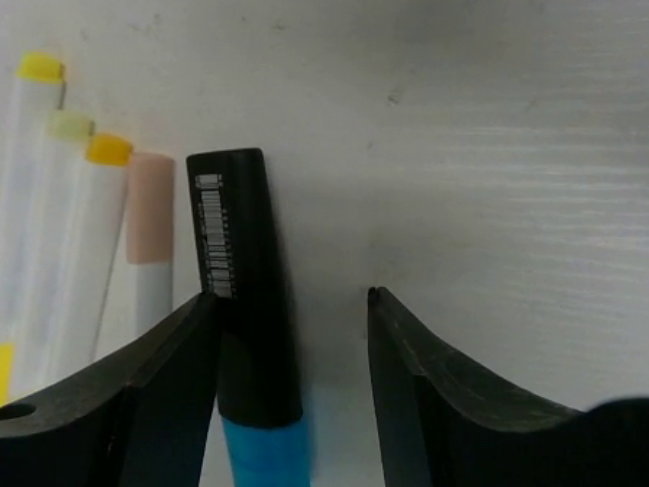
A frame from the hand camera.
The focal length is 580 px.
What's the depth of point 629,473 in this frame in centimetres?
3.5
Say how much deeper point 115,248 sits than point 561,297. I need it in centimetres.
2.3
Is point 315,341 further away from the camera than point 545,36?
yes
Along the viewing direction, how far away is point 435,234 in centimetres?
15.0
